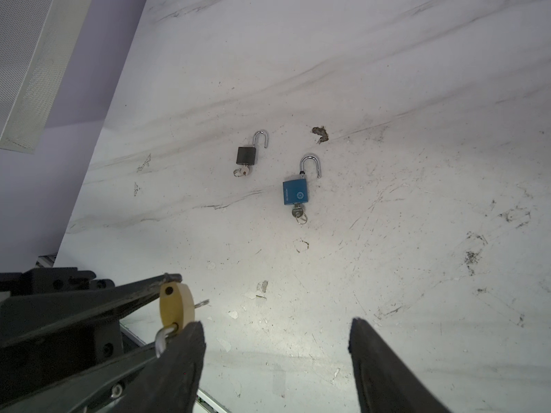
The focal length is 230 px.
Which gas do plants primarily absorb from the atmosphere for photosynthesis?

Plants primarily absorb carbon dioxide for photosynthesis.

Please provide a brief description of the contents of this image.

The image shows two open padlocks, one blue and one dark, lying on a pale marble-patterned surface, with parts of a black gripper visible in the foreground.

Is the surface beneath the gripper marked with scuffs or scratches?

Yes, the surface bears visible scuffs and scratches.

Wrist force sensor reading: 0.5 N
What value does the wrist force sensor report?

0.5 N

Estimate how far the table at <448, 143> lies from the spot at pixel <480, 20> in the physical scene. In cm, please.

16.9 centimeters

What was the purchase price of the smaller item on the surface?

The photograph does not indicate its purchase price.

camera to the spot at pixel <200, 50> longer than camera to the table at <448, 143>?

Yes

